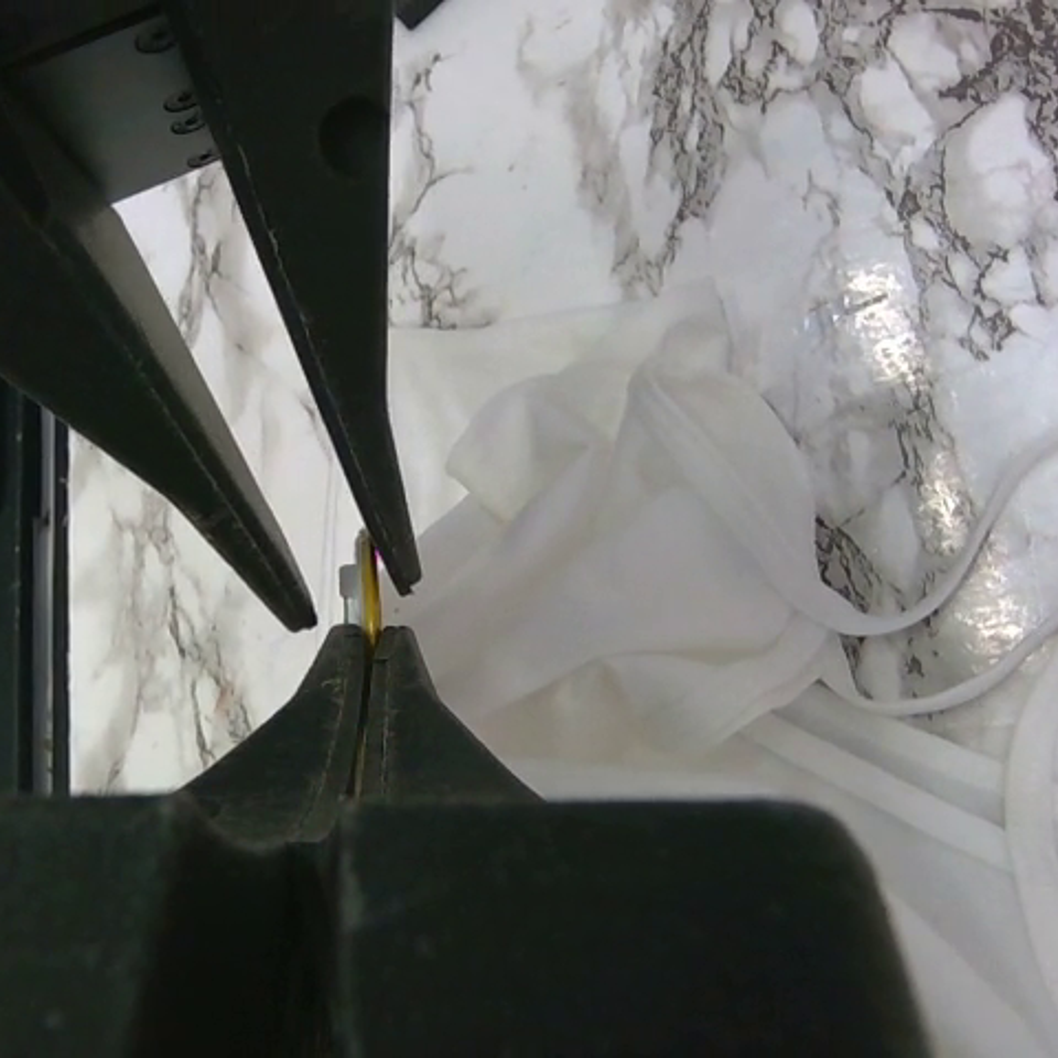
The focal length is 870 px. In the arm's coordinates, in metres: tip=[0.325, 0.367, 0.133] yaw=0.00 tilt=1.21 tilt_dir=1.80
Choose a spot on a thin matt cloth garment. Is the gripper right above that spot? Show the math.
Thin matt cloth garment: at (622, 616)
Spot straight below the gripper: (499, 674)
Error right in the picture ≈ 0.024 m
Error up in the picture ≈ 0.012 m
Picture right, in the arm's axes = (cos(yaw), sin(yaw)) = (cos(0.00), sin(0.00)) = (1.000, 0.000)
Picture up, in the arm's axes = (-sin(yaw), cos(yaw)) = (0.000, 1.000)
Move = error right × picture right + error up × picture up = 0.024 × (1.000, 0.000) + 0.012 × (0.000, 1.000) = (0.024, 0.012) m
Goal = tip + move = (0.325, 0.367) + (0.024, 0.012) = (0.349, 0.379) m
Length of the move = √(0.024² + 0.012²) = 0.027 m
Lined up (within 0.02 m)? 0.027 ≥ 0.02, so no
